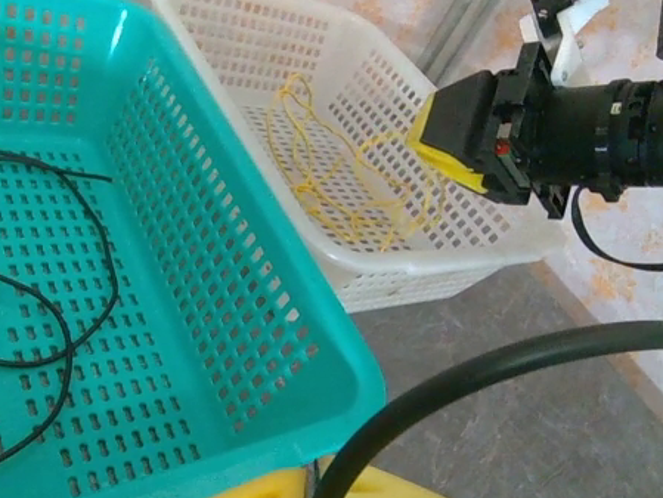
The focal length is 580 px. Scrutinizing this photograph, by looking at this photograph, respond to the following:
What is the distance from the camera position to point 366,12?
657mm

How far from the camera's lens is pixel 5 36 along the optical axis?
373mm

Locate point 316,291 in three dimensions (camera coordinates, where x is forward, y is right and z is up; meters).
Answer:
(0.283, -0.007, -0.021)

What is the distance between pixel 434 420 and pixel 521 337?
0.540ft

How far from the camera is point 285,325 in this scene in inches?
11.40

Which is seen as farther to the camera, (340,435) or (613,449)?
(613,449)

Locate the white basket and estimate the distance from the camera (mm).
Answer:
[424, 262], 343 mm

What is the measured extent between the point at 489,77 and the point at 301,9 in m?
0.292

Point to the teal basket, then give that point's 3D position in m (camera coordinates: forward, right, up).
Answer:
[216,318], at (0.327, -0.066, -0.040)

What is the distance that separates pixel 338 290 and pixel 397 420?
0.986 feet

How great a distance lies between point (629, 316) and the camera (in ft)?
2.036

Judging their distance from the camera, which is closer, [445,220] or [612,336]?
[612,336]

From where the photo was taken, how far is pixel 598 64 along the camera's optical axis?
626mm

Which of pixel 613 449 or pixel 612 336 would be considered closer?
pixel 612 336

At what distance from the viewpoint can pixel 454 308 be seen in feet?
1.689

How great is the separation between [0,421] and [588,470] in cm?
40.8

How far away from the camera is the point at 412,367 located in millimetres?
435

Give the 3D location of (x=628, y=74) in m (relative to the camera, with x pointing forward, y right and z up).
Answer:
(0.606, 0.302, 0.177)

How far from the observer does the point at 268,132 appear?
0.568 m
